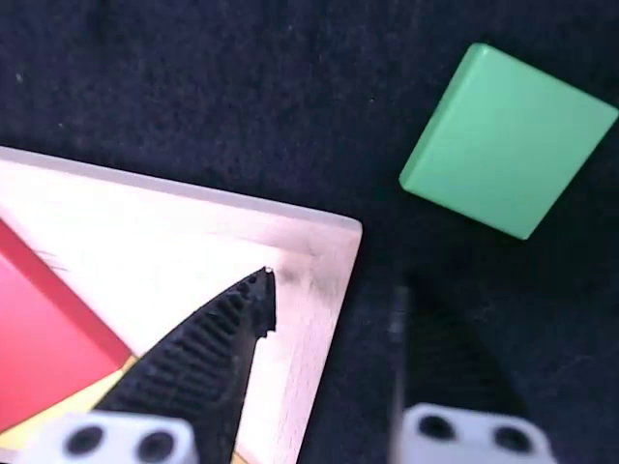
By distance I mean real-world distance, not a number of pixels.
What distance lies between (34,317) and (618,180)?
163 mm

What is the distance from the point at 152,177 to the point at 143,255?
0.024 m

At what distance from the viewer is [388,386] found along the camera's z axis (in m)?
0.146

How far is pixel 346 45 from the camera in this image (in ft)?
0.335

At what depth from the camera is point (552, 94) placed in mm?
97

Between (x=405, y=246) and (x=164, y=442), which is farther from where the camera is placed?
(x=405, y=246)

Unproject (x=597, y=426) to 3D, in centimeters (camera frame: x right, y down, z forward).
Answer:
(10.0, 6.9, 14.9)

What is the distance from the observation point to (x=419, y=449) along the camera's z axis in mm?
73

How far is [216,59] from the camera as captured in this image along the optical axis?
0.105 meters

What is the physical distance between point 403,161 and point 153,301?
84 millimetres

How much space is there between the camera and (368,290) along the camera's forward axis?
0.130 meters

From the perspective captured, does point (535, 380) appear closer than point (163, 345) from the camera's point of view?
No

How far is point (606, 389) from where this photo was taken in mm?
142

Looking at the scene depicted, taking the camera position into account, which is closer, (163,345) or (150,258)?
(163,345)

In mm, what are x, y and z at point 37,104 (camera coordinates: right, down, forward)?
(-67, -30, 111)

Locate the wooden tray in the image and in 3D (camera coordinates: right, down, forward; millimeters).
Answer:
(146, 243), at (-45, 5, 125)

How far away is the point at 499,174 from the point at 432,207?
1.9 cm

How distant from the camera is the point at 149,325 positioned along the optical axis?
0.138 m
